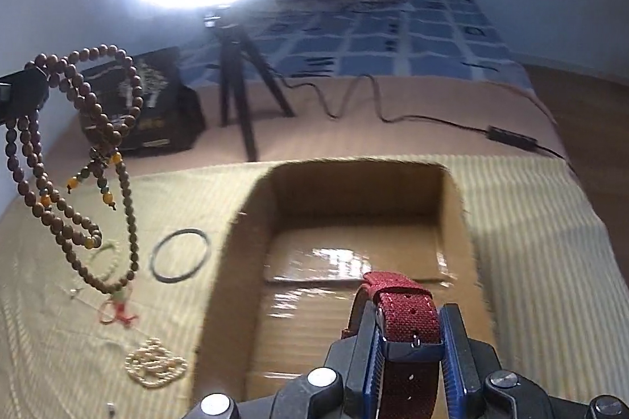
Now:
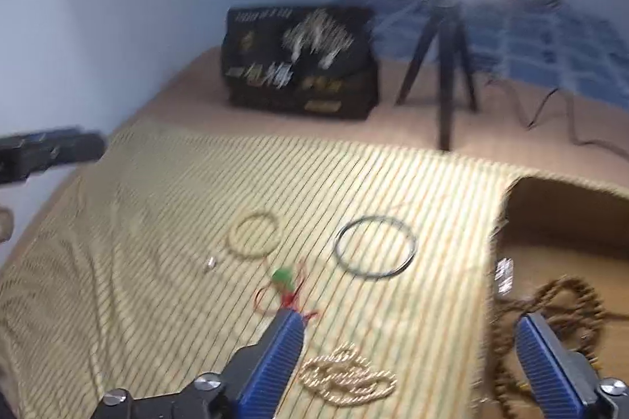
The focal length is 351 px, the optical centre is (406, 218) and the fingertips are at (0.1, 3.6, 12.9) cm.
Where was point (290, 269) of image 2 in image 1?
[122, 285]
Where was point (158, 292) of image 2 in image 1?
[44, 323]
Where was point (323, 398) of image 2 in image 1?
[141, 383]
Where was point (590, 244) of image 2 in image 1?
[373, 215]
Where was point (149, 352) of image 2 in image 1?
[41, 371]
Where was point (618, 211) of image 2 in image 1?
[384, 176]
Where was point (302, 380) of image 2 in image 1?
[127, 371]
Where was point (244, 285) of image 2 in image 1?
[94, 304]
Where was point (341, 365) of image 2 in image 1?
[150, 355]
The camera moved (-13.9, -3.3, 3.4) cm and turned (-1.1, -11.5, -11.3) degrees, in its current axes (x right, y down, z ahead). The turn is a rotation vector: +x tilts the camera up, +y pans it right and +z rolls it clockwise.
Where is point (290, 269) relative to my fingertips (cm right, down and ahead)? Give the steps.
In image 1: (122, 285)
Lens distortion: too large to triangulate
Estimated depth ≈ 28.5 cm
Right of the camera ≈ -9.8 cm
Down from the camera ≈ 4.3 cm
From the fingertips = (right, down, depth) − fingertips = (-9.8, 4.3, 28.5) − (0.1, 3.6, 12.9) = (-9.9, 0.7, 15.6) cm
Would closing now pinch that exact spot? no
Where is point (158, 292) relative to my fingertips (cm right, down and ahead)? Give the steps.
In image 1: (44, 323)
Lens distortion: large, but it has little effect on this depth
Without the rotation = (44, 323) rotated by (1.1, 11.5, 11.3) degrees = (157, 245)
Shift in y = 245 − 292 = -47 px
Pixels from centre = 245 − 218 = 27 px
Depth = (focal length × move down − pixels from centre × move ahead) ÷ shift = (351 × (-3.3) − 27 × 3.4) ÷ (-47) = (-1158.3 − 91.8) ÷ (-47) = -1250.1 ÷ (-47) = 26.6 cm
Right of the camera ≈ -23.5 cm
Down from the camera ≈ 7.0 cm
From the fingertips = (right, down, depth) − fingertips = (-23.5, 7.0, 26.6) − (0.1, 3.6, 12.9) = (-23.6, 3.4, 13.7) cm
Would closing now pinch that exact spot? no
